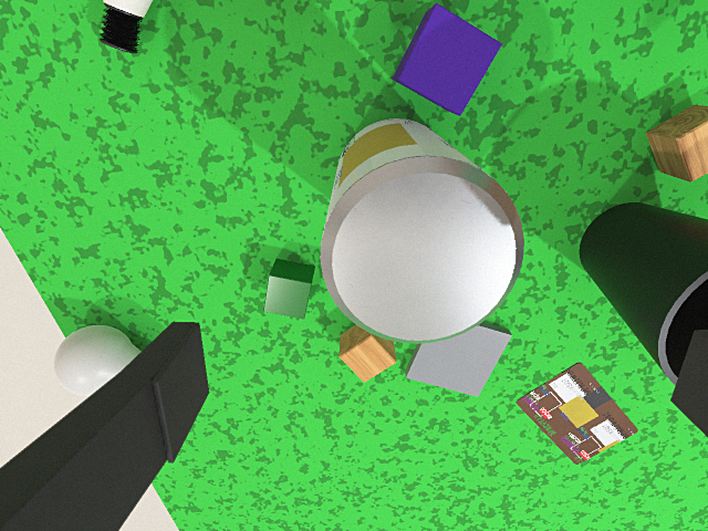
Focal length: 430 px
Query: Depth-wise, which is further back, the cube near (x=446, y=60) or the bulb near (x=92, y=357)? Tell me briefly.
Result: It's the bulb.
Query: Which is nearer in depth, the tile near (x=459, y=358) or the can near (x=417, y=236)? Tell me briefly.
Result: Should be the can.
Query: Is the cup near (x=652, y=276) at less than 29 centimeters from the camera? Return a boolean.
Result: true
Query: Estimate the depth separation of the spot at (x=136, y=334) relative to the spot at (x=149, y=164). Measure in cm. Tell me briefly.
Result: 4.7 centimeters farther.
Query: distance camera the block near (x=289, y=289)
Measure in cm. Tell me briefly.
Result: Around 25.0 centimeters.
Query: Is it the spot at (x=357, y=77) or the spot at (x=590, y=417) that's farther from the camera? Tell me briefly.
Result: The spot at (x=590, y=417) is farther.
